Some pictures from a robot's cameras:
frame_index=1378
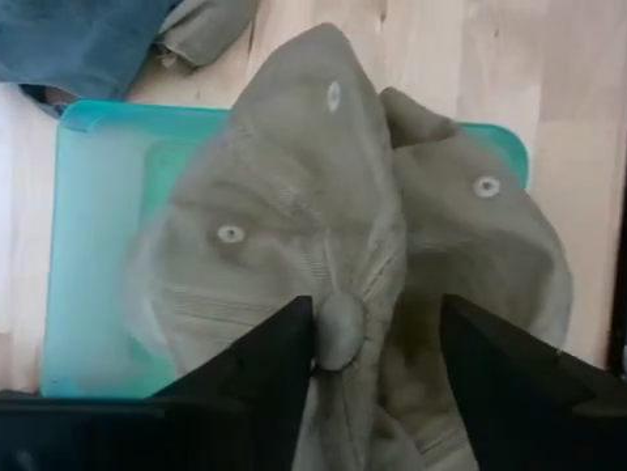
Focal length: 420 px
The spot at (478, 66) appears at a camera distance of 255mm.
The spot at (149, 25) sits 265mm from the camera.
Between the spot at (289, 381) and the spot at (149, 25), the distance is 259mm.
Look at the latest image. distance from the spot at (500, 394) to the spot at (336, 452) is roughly 51mm
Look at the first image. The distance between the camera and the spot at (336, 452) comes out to 106mm.
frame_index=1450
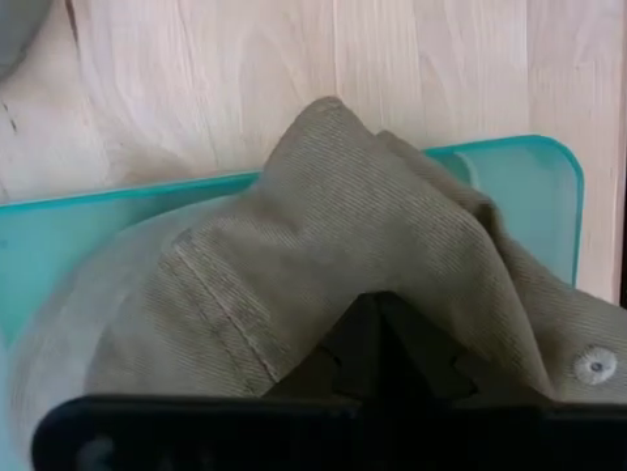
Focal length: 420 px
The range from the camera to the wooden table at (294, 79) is 181mm.
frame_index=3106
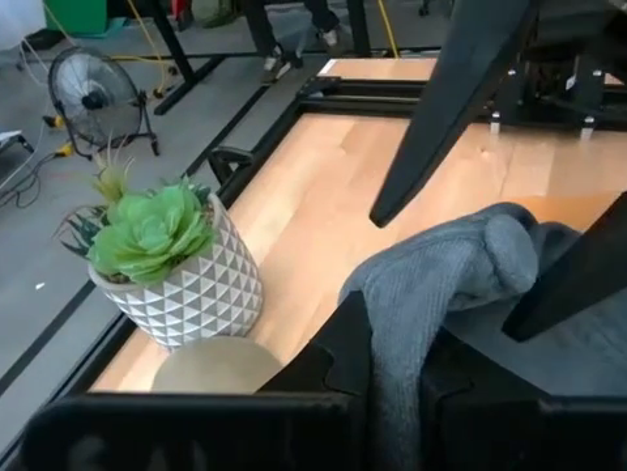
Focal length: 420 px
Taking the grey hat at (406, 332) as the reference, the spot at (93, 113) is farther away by 2528mm.
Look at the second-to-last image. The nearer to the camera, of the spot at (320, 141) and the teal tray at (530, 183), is the spot at (320, 141).
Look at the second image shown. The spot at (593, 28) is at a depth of 181mm.
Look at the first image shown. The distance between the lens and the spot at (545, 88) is 247mm.
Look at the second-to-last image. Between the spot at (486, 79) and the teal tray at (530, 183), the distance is 54mm.
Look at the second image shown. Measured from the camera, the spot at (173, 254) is 113mm away.
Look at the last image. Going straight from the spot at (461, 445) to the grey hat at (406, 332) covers 32mm.
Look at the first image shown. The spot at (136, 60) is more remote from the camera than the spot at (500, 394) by 211mm.
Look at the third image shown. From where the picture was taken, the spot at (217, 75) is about 3222mm away.
